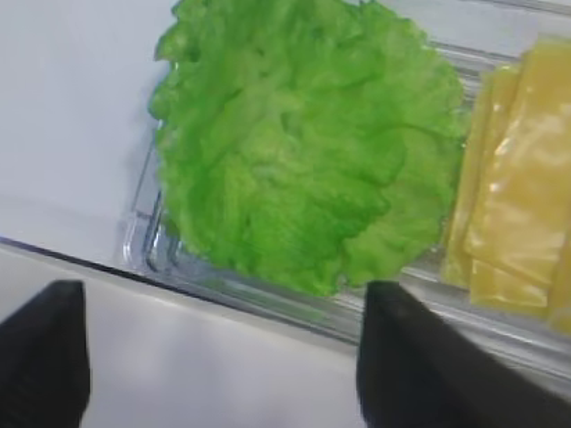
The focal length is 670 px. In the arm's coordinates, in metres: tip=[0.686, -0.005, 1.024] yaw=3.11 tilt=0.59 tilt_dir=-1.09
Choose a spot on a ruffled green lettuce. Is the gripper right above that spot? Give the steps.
Ruffled green lettuce: pixel (298, 179)
Where the gripper would land: (340, 302)
Gap right in the image ≈ -0.011 m
Gap up in the image ≈ 0.046 m
Image right, in the arm's axes = (cos(yaw), sin(yaw)) = (cos(3.11), sin(3.11)) = (-1.000, 0.032)
Image up, in the arm's axes = (-sin(yaw), cos(yaw)) = (-0.032, -1.000)
Move = gap right × image right + gap up × image up = -0.011 × (-1.000, 0.032) + 0.046 × (-0.032, -1.000) = (0.010, -0.046) m
Goal = tip + move = (0.686, -0.005) + (0.010, -0.046) = (0.696, -0.051) m
Distance to move = √(0.010² + (-0.046)²) = 0.047 m
Lined up (within 0.02 m)? 0.047 ≥ 0.02, so no
